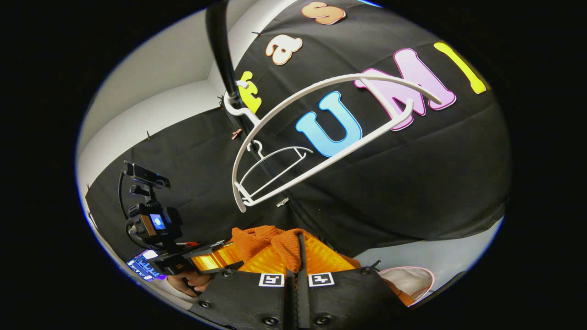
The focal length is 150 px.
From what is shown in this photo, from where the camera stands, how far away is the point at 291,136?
0.85m

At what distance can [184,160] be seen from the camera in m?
0.85

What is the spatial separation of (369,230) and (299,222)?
56.0cm

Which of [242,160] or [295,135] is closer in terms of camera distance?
[295,135]

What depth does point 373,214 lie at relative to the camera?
769 mm

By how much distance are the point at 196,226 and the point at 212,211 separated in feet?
0.62

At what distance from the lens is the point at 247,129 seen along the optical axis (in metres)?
1.03

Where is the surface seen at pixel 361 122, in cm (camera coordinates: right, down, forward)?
(28.9, -23.1, 56.2)

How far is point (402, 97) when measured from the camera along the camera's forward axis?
0.37 meters

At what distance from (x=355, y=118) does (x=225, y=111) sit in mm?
1097

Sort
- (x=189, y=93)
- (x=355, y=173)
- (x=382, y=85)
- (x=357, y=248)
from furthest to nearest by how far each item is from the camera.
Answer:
(x=189, y=93)
(x=357, y=248)
(x=355, y=173)
(x=382, y=85)

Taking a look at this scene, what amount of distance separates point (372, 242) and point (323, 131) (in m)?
0.99

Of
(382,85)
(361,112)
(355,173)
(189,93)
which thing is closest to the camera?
(382,85)

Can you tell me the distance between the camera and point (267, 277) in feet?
0.21

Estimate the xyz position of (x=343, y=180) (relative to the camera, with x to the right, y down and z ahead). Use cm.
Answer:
(27.1, 7.6, 79.1)

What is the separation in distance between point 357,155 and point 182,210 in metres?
1.15

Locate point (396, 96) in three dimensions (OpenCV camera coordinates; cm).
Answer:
(38.8, -31.1, 39.1)

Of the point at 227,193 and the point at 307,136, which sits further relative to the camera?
the point at 227,193

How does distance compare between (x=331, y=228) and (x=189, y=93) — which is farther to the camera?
(x=189, y=93)

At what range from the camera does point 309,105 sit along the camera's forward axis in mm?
668

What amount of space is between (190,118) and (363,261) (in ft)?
6.82

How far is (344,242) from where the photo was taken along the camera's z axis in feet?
3.34

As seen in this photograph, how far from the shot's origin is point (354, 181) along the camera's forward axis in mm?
747
